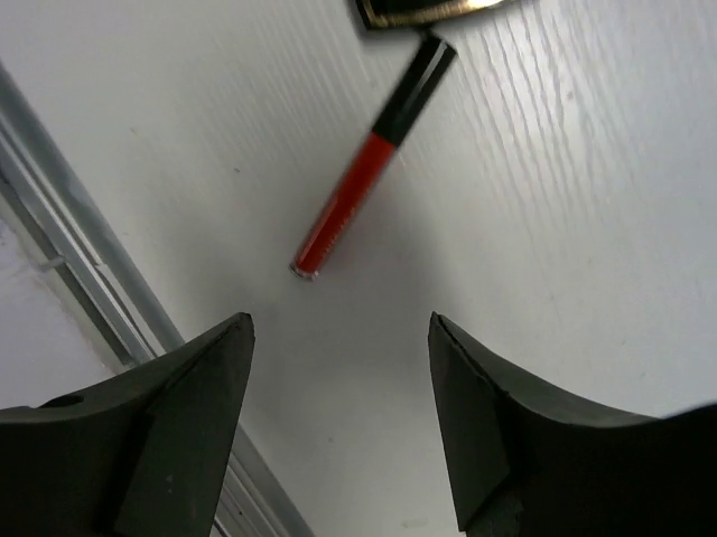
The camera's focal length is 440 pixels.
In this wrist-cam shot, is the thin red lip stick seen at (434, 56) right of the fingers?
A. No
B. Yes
B
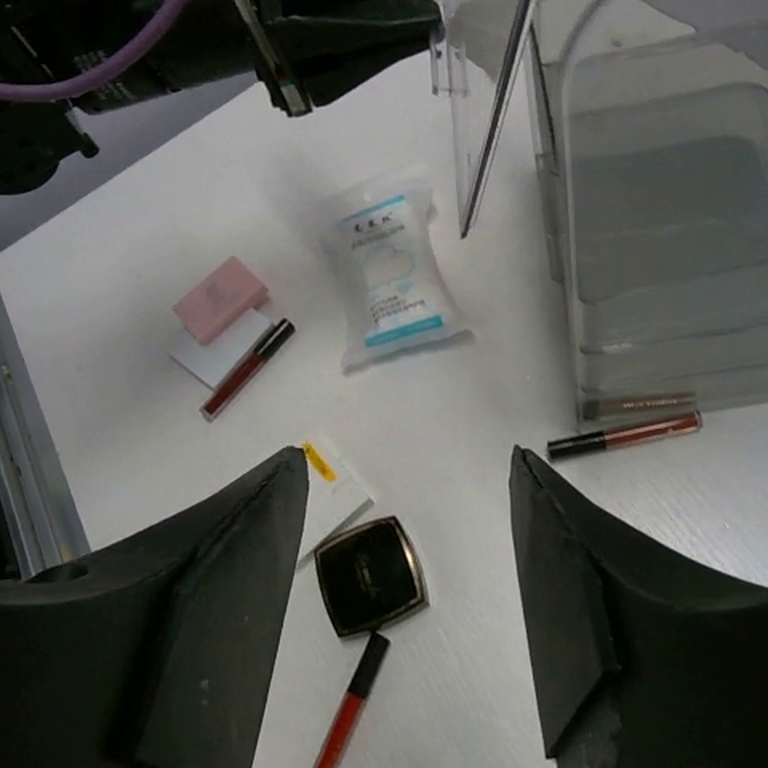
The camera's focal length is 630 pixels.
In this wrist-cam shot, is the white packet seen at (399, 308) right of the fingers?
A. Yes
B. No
B
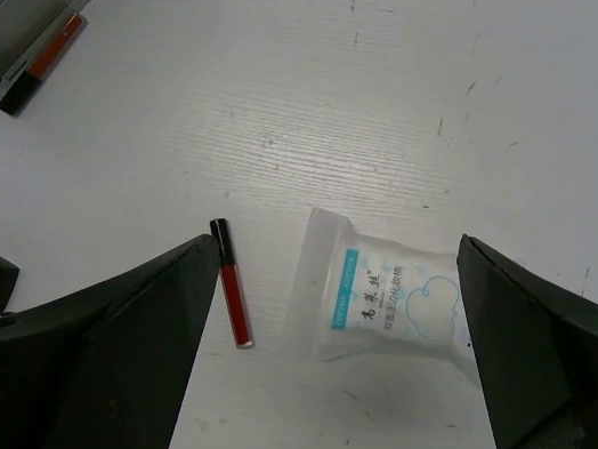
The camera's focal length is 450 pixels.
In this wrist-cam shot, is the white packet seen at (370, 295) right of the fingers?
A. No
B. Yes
B
